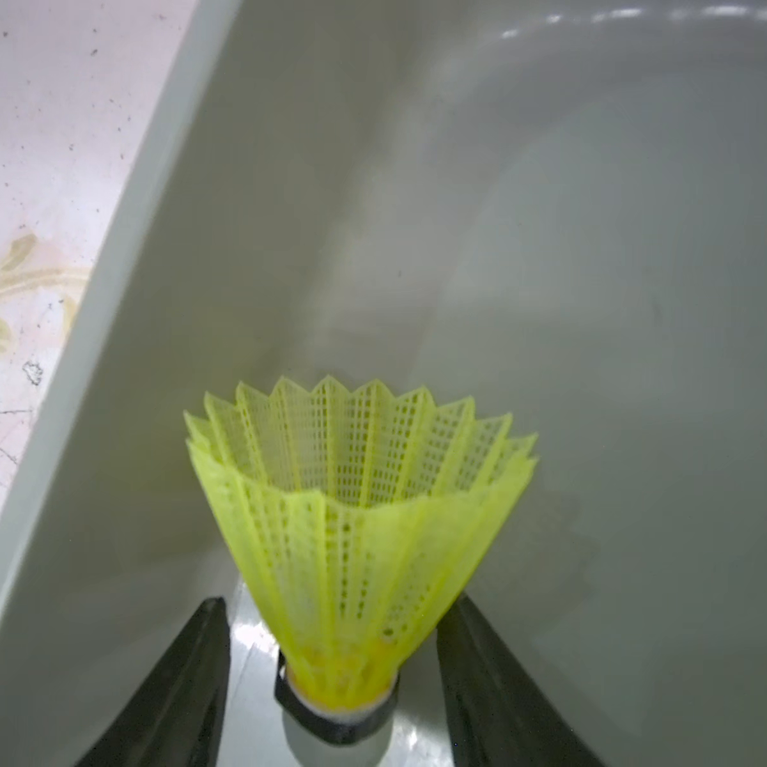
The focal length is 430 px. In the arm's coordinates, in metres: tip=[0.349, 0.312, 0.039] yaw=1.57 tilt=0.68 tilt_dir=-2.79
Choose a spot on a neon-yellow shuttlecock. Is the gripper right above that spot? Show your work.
Neon-yellow shuttlecock: pixel (352, 532)
Spot straight below the gripper: (331, 619)
Offset right in the picture ≈ 0.012 m
Offset up in the picture ≈ 0.022 m
Picture right, in the arm's axes = (cos(yaw), sin(yaw)) = (cos(1.57), sin(1.57)) = (0.001, 1.000)
Picture up, in the arm's axes = (-sin(yaw), cos(yaw)) = (-1.000, 0.001)
Move = offset right × picture right + offset up × picture up = 0.012 × (0.001, 1.000) + 0.022 × (-1.000, 0.001) = (-0.022, 0.012) m
New position = tip + move = (0.349, 0.312) + (-0.022, 0.012) = (0.327, 0.324) m
Length of the move = √((-0.022)² + 0.012²) = 0.025 m
Lined up (within 0.02 m)? 0.025 ≥ 0.02, so no
